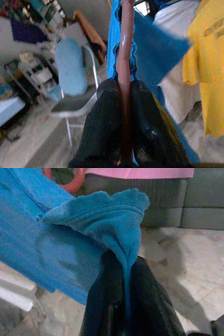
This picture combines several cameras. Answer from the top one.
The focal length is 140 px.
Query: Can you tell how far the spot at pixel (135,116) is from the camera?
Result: about 7 cm
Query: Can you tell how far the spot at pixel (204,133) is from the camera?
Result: about 87 cm
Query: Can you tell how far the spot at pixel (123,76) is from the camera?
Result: about 8 cm
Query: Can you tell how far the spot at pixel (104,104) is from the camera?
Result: about 6 cm
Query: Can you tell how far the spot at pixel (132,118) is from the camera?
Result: about 7 cm
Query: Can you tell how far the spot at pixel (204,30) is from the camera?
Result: about 51 cm
